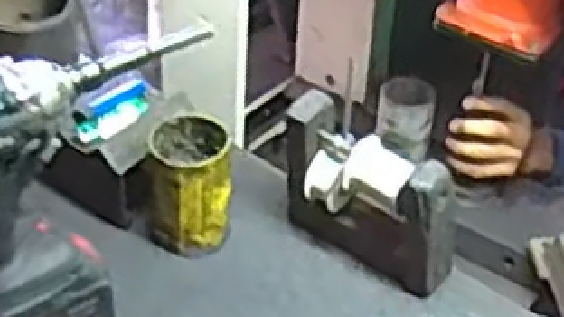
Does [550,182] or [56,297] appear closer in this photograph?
[56,297]

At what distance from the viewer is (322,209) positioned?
102.5 cm

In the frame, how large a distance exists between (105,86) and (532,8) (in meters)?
0.450

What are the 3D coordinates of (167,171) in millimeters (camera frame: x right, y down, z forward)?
(-104, 11, 1008)

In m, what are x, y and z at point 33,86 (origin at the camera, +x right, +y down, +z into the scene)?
(-0.175, -0.051, 0.780)

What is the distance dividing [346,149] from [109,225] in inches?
10.30

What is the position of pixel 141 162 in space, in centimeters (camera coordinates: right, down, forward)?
(-13.5, 0.3, 106.6)

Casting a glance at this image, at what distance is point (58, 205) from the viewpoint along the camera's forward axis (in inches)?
43.65

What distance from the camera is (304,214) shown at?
1.047 m

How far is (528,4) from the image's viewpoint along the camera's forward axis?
1.163 m

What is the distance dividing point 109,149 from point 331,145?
0.211 meters

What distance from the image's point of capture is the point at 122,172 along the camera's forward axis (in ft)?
3.451

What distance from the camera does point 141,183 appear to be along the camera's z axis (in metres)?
1.088

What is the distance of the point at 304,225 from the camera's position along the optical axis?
105.5cm

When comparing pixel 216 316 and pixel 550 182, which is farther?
pixel 550 182

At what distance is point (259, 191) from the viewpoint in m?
1.128

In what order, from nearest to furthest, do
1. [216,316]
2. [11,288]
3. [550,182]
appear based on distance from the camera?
[11,288] → [216,316] → [550,182]

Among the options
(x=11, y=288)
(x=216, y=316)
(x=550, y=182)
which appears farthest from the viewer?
(x=550, y=182)

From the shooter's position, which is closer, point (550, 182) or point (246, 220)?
point (246, 220)

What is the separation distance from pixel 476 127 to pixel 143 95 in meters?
0.400

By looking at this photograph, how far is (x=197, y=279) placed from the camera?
3.429ft

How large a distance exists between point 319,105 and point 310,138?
0.031 metres

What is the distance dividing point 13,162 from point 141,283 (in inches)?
10.82
